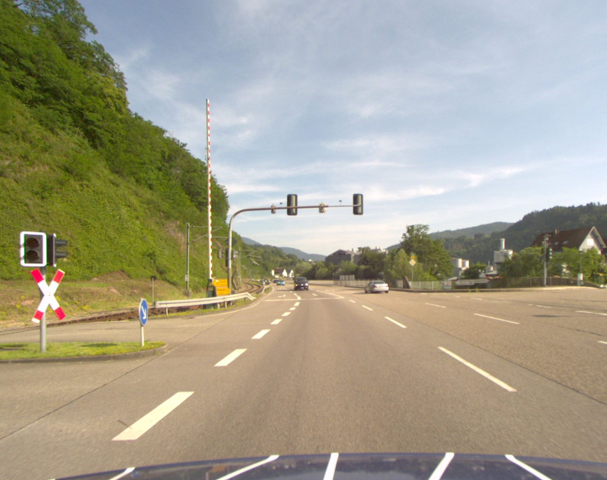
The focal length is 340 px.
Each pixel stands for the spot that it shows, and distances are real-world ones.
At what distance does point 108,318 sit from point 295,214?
11769mm

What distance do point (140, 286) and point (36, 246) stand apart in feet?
24.6

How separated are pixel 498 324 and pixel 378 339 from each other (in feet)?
14.7

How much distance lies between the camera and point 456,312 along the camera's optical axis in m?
14.1

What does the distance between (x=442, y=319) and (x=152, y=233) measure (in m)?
39.9

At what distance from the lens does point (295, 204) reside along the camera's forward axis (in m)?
21.8

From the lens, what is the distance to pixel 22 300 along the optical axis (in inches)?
782

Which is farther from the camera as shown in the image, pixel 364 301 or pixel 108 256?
pixel 108 256

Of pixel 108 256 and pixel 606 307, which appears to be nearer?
pixel 606 307

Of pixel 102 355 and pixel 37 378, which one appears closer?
pixel 37 378

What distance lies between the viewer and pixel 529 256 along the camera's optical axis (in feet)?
220

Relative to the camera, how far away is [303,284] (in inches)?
1927

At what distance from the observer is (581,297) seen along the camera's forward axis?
18.8 metres

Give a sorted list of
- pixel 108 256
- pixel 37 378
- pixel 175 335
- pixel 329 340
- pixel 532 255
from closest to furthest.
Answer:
pixel 37 378
pixel 329 340
pixel 175 335
pixel 108 256
pixel 532 255

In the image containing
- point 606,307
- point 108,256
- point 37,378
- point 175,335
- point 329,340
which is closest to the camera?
point 37,378

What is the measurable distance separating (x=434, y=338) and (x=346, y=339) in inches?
93.0

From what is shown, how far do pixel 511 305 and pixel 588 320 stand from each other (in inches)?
207

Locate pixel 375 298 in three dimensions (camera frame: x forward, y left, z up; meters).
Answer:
(24.50, -5.49, -4.34)

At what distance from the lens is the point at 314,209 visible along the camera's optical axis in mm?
21504

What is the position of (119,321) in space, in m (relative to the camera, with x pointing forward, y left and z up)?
(17.21, 8.85, -4.05)

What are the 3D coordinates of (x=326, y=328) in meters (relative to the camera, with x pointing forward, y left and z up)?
(11.16, -0.83, -2.97)

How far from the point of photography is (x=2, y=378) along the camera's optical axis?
684 centimetres

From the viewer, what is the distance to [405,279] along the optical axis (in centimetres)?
3836
